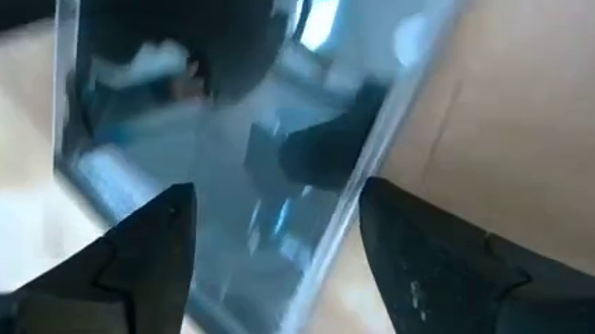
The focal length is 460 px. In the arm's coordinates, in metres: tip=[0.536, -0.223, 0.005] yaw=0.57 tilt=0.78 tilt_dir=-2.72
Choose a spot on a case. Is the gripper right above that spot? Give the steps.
Case: at (303, 302)
Spot straight below the gripper: (275, 191)
Offset right in the image ≈ 0.008 m
Offset up in the image ≈ -0.026 m
Image right, in the arm's axes = (cos(yaw), sin(yaw)) = (cos(0.57), sin(0.57)) = (0.842, 0.540)
Image up, in the arm's axes = (-sin(yaw), cos(yaw)) = (-0.540, 0.842)
Move = offset right × image right + offset up × image up = 0.008 × (0.842, 0.540) + (-0.026) × (-0.540, 0.842) = (0.021, -0.018) m
Goal = tip + move = (0.536, -0.223) + (0.021, -0.018) = (0.557, -0.241) m
Distance to move = √(0.021² + (-0.018)²) = 0.028 m
Lined up (within 0.02 m)? 0.028 ≥ 0.02, so no
